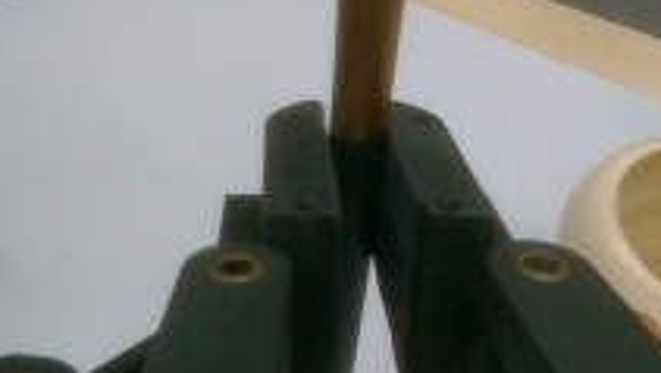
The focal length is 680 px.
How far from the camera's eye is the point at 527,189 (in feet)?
1.167

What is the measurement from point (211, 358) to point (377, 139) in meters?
0.048

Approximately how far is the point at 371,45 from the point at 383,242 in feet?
0.090

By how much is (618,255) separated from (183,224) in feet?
0.694

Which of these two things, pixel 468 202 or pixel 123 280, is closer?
pixel 468 202

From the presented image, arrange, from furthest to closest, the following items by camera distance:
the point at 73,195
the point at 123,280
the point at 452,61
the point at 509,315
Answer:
the point at 452,61 → the point at 73,195 → the point at 123,280 → the point at 509,315

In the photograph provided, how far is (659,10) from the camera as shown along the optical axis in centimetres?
175.5

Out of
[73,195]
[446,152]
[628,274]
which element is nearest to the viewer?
[446,152]

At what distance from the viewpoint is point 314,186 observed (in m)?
0.084

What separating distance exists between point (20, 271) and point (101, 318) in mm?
54

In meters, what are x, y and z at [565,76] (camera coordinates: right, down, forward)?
(0.144, -0.068, 0.425)

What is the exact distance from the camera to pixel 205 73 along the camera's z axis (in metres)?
0.437

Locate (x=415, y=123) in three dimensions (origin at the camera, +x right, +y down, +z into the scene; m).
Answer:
(0.013, -0.010, 0.103)

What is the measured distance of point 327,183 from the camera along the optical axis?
0.085 metres

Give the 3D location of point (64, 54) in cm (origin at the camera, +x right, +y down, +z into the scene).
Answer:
(-18.6, -9.1, 45.6)

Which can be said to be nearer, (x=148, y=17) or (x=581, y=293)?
(x=581, y=293)

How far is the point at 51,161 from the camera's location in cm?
37.8

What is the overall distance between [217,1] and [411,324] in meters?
0.457

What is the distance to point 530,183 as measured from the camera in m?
0.359

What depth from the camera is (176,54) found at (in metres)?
0.453

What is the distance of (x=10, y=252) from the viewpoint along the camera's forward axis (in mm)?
332

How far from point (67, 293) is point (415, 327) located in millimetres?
269

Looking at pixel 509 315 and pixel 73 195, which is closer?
pixel 509 315
